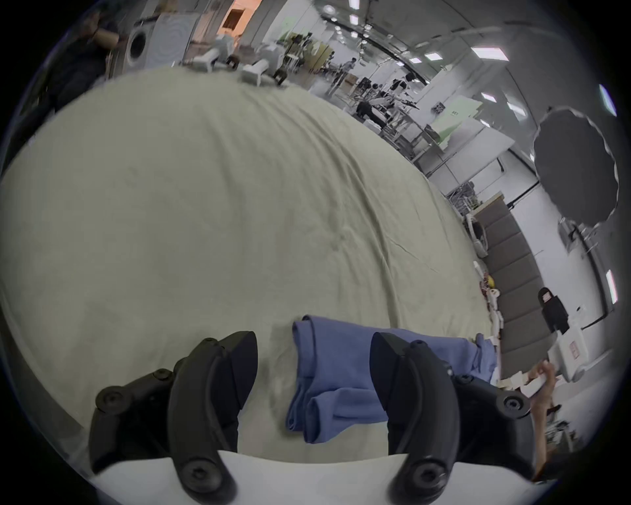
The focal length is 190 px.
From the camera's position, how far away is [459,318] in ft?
1.213

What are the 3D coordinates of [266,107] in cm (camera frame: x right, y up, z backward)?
(-12.1, 35.8, -35.7)

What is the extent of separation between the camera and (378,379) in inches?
3.40

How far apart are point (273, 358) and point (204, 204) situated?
0.165m

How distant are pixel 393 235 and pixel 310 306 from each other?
9.28 inches

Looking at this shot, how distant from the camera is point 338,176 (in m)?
0.334

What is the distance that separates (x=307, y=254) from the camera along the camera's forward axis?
20.9 centimetres

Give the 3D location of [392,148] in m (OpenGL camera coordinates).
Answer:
(0.398, 0.546, -0.818)

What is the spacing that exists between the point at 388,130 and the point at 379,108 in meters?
0.617

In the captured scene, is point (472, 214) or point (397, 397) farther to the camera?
point (472, 214)

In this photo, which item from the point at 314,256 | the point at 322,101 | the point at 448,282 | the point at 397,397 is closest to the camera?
the point at 397,397

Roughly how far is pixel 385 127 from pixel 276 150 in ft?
13.519

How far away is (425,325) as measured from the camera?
10.68 inches

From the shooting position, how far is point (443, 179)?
2.606 meters

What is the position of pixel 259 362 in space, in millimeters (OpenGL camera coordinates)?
(-46, -90, -133)

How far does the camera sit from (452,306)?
36.6 centimetres

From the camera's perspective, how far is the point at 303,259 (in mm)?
203

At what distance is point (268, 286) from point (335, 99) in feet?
15.187

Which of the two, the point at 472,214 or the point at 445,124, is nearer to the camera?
the point at 472,214

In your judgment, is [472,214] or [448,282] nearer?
[448,282]

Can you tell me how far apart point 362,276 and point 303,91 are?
0.860m

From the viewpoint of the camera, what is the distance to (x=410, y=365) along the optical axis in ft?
0.205

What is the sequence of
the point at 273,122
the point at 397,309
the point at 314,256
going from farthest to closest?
the point at 273,122, the point at 397,309, the point at 314,256
